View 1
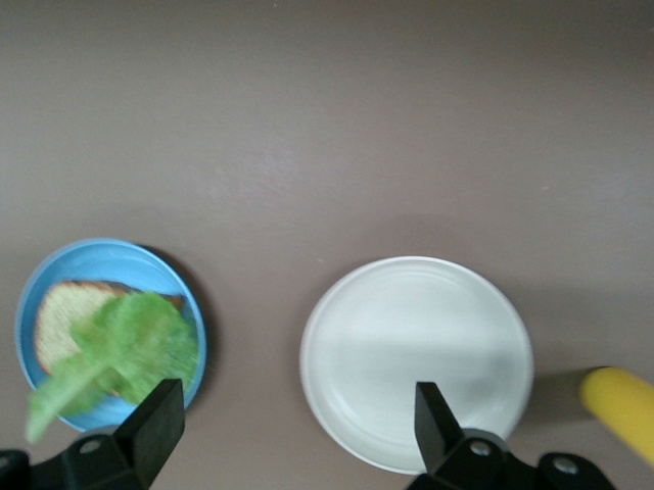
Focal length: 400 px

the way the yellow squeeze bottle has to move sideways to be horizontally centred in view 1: left.
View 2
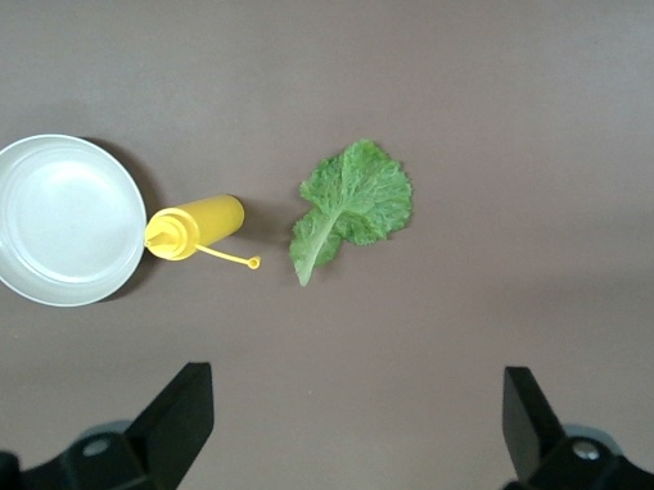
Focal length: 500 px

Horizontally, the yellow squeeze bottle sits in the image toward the left.
